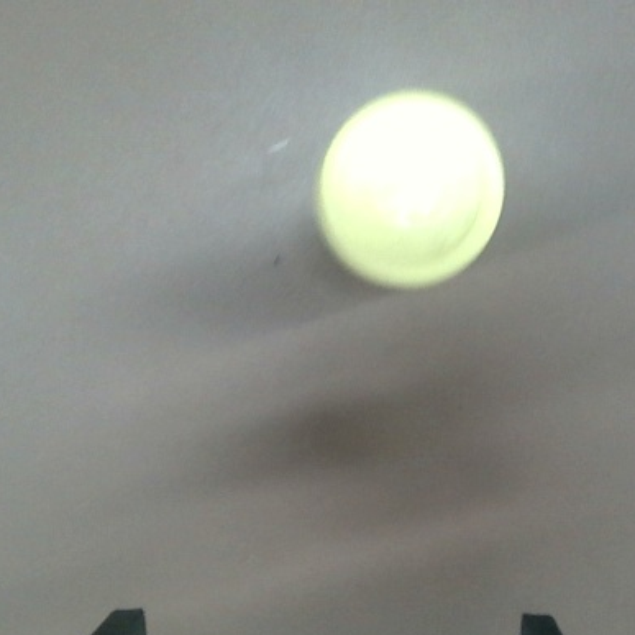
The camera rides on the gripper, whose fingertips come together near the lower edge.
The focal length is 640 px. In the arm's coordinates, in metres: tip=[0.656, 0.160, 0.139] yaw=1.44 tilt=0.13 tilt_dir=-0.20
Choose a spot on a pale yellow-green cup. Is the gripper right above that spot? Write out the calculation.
Pale yellow-green cup: at (412, 176)
Where the gripper would land: (358, 446)
Error right in the picture ≈ 0.021 m
Error up in the picture ≈ 0.115 m
Picture right, in the arm's axes = (cos(yaw), sin(yaw)) = (cos(1.44), sin(1.44)) = (0.130, 0.991)
Picture up, in the arm's axes = (-sin(yaw), cos(yaw)) = (-0.991, 0.130)
Move = error right · picture right + error up · picture up = 0.021 · (0.130, 0.991) + 0.115 · (-0.991, 0.130) = (-0.111, 0.036) m
New position = tip + move = (0.656, 0.160) + (-0.111, 0.036) = (0.545, 0.196) m
Distance to move = √((-0.111)² + 0.036²) = 0.117 m
Lined up (within 0.02 m)? 0.117 ≥ 0.02, so no
